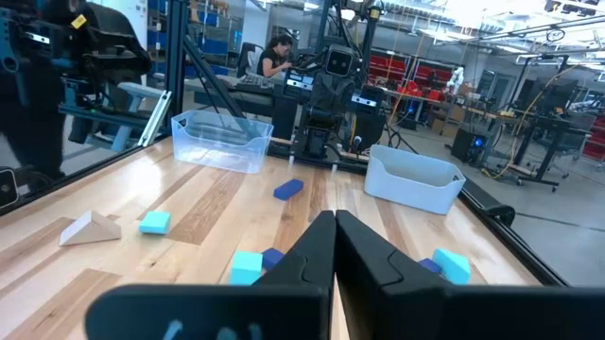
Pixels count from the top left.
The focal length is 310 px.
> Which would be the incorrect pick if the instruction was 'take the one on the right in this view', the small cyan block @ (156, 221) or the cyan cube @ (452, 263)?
The small cyan block.
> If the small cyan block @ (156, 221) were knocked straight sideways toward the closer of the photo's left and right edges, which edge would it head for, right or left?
Left.
